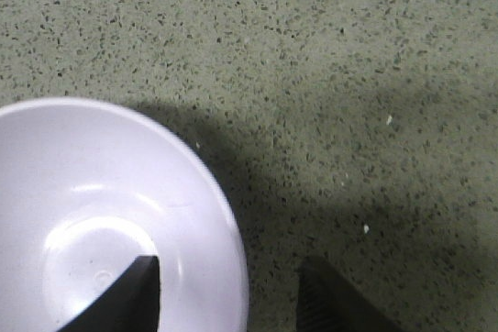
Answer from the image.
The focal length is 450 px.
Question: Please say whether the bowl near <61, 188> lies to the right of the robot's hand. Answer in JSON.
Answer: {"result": false}

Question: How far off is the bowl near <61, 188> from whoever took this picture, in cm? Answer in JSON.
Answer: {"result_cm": 20.0}

